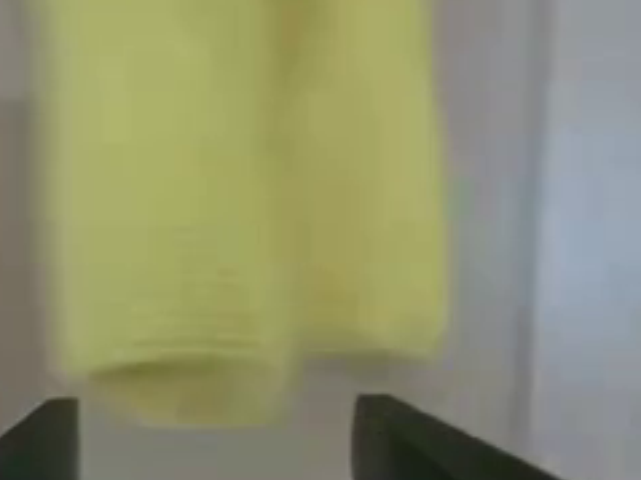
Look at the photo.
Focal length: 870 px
### I want to know how far point <183, 38> is from the camera.
14.4 cm

### How far does point <293, 162> lie from the point of view of this shot?
15.1 cm

### Depth of point <484, 207> from the viewer?
17.2 cm

### Find the depth of point <553, 30>.
17.5 cm

